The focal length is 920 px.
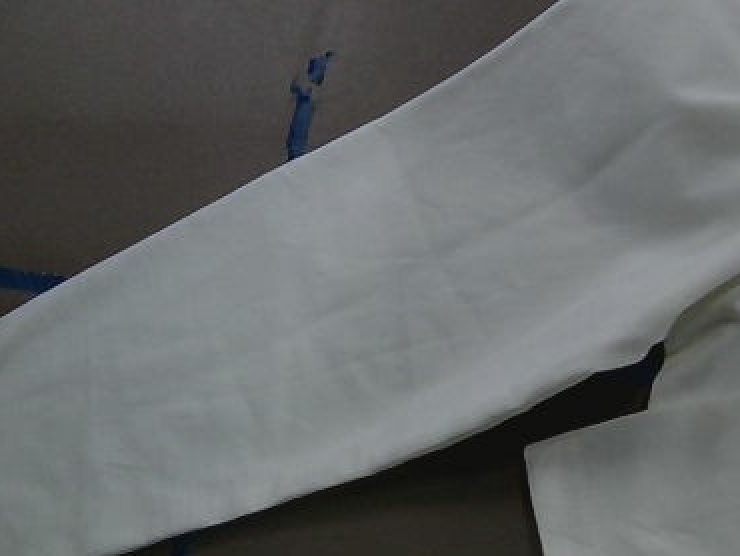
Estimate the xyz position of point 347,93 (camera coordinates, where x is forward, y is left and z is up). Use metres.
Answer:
(0.389, 0.009, 0.076)

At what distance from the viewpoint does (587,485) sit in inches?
11.35

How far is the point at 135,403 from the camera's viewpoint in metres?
0.392

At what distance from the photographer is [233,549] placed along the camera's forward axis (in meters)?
0.348

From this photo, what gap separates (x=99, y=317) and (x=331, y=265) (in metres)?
0.116

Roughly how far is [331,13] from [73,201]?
0.488 ft

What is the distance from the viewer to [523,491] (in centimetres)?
29.9

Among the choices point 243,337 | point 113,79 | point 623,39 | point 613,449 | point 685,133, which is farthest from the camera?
point 113,79

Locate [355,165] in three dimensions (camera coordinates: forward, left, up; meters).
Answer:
(0.375, 0.006, 0.045)

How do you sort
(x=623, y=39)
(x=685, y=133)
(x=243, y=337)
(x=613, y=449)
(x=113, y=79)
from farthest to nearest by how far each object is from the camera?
(x=113, y=79), (x=243, y=337), (x=623, y=39), (x=685, y=133), (x=613, y=449)

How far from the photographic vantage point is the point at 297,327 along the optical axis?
36.5 cm

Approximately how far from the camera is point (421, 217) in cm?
35.2

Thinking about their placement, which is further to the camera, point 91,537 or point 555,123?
point 91,537

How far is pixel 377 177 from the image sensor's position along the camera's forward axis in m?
0.367

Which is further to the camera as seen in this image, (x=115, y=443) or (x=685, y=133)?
(x=115, y=443)

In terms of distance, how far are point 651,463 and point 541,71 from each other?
152 mm

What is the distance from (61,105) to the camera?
1.553 ft

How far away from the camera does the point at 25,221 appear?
1.509ft

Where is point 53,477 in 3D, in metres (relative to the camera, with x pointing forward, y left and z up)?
(0.401, 0.132, -0.084)

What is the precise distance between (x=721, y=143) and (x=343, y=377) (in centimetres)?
15.8

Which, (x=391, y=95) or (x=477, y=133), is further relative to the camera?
(x=391, y=95)

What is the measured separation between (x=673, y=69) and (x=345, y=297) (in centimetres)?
14.6

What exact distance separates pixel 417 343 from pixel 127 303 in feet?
0.469
